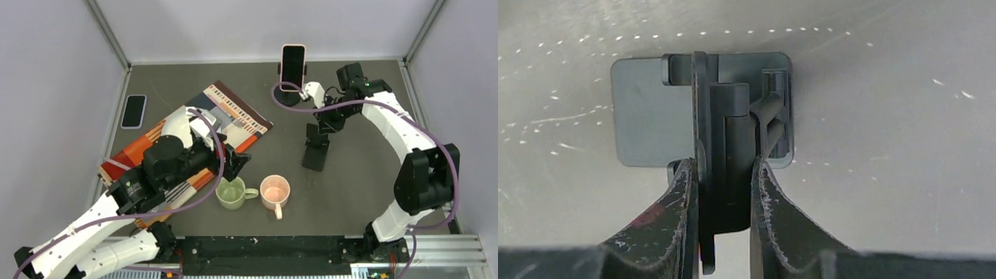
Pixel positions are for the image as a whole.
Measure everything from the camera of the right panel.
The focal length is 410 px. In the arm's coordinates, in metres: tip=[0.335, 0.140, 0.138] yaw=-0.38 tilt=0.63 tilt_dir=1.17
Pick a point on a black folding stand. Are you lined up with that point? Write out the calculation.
Black folding stand: at (642, 108)
Going straight down, the gripper lands at: (729, 171)
Gap right in the picture ≈ -0.058 m
Gap up in the picture ≈ -0.005 m (measured in the arm's xy plane; from this camera angle, the point appears above the landing spot)
Picture right, in the arm's axes = (cos(yaw), sin(yaw)) = (cos(-0.38), sin(-0.38)) = (0.929, -0.371)
Picture up, in the arm's axes = (-sin(yaw), cos(yaw)) = (0.371, 0.929)
Move = gap right · picture right + gap up · picture up = -0.058 · (0.929, -0.371) + (-0.005) · (0.371, 0.929) = (-0.056, 0.017) m
Target = tip + move = (0.335, 0.140) + (-0.056, 0.017) = (0.279, 0.157) m
Length of the move = √((-0.056)² + 0.017²) = 0.059 m
Lined up (within 0.02 m)? 0.059 ≥ 0.02, so no
